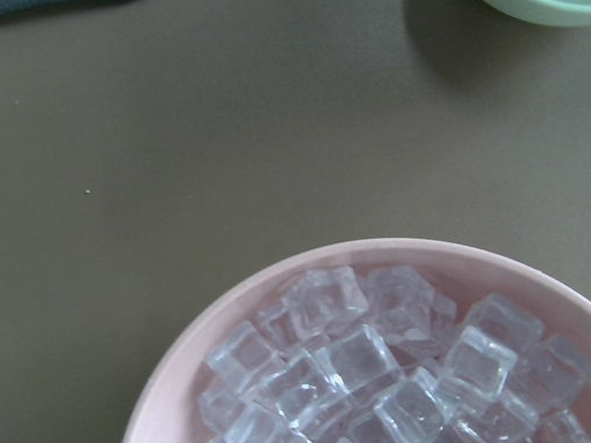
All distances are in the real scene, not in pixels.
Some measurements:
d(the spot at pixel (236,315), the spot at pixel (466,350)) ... 3.5 inches
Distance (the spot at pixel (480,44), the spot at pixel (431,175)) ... 2.9 inches
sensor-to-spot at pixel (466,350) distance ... 8.2 inches
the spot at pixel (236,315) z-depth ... 8.1 inches
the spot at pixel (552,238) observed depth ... 10.7 inches
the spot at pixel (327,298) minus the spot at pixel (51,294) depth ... -3.1 inches
